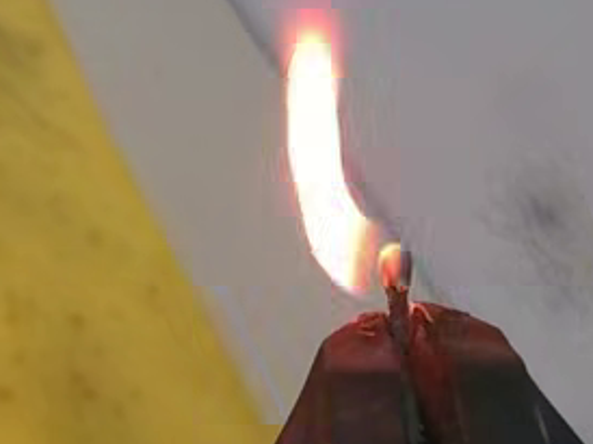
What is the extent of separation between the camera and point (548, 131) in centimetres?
61.2

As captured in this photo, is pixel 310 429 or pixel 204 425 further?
pixel 204 425

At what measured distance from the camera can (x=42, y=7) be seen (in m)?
0.515

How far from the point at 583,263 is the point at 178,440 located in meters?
0.357

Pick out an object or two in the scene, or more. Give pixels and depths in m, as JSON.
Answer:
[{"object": "match", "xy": [394, 276], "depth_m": 0.109}]

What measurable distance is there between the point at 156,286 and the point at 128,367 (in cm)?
5.8

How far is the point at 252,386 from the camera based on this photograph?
42.2 cm

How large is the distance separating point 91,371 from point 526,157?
39.2 cm

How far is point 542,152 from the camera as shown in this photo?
0.613 m

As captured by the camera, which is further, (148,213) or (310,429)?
(148,213)

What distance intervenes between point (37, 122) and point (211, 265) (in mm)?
119

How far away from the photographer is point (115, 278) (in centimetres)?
39.1

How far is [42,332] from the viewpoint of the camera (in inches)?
13.31

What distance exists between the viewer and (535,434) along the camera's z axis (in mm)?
70

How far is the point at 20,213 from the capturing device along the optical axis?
1.245 ft

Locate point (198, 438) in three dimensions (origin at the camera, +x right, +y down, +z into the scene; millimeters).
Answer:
(-41, 91, 352)

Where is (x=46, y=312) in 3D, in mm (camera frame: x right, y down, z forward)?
(-102, 37, 346)
